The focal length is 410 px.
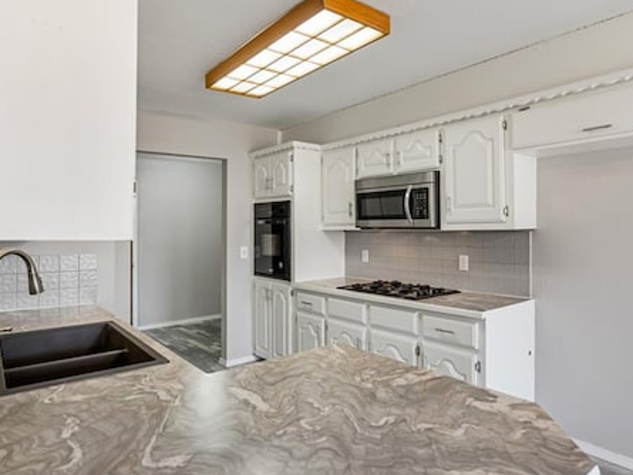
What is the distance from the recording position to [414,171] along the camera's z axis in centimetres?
297

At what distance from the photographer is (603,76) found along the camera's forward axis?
2131 millimetres

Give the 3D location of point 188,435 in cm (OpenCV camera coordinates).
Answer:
(-28, 43, 89)

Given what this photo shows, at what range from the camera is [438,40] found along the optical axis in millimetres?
2445

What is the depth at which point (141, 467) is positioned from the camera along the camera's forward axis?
2.50ft

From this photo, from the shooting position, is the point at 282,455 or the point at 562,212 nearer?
the point at 282,455

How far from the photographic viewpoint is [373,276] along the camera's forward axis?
145 inches

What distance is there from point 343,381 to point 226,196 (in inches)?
123

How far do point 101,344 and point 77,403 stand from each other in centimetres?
106

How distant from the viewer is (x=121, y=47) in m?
0.76

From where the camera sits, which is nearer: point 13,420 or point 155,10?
point 13,420

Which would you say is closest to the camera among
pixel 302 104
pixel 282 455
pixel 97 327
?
pixel 282 455

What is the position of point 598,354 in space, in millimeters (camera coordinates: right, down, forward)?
(1570, 653, 2394)

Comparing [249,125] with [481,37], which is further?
[249,125]

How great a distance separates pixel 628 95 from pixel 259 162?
9.51ft

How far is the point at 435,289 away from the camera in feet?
10.2

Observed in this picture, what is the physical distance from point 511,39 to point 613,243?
1.30m

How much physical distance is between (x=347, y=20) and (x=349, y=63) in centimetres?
80

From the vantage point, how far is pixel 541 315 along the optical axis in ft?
8.58

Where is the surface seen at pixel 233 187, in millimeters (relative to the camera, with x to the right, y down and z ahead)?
(-833, -510, 4127)

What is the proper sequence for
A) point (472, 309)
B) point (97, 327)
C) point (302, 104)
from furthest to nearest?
point (302, 104) > point (472, 309) > point (97, 327)

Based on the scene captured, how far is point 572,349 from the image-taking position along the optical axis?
2490 millimetres

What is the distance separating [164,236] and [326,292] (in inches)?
122
